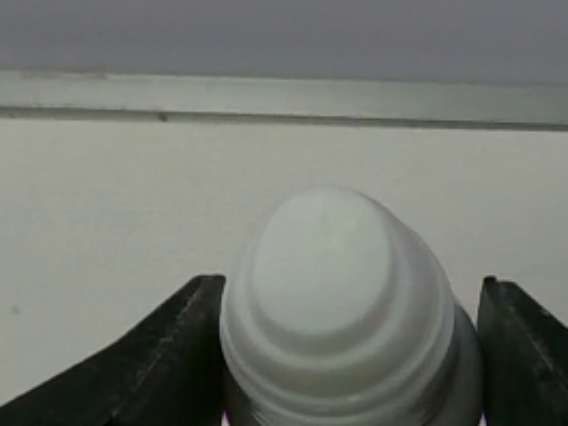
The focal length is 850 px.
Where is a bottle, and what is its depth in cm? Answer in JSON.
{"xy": [347, 338], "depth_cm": 10.7}
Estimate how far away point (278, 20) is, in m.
0.37
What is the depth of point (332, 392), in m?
0.11
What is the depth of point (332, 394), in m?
0.11
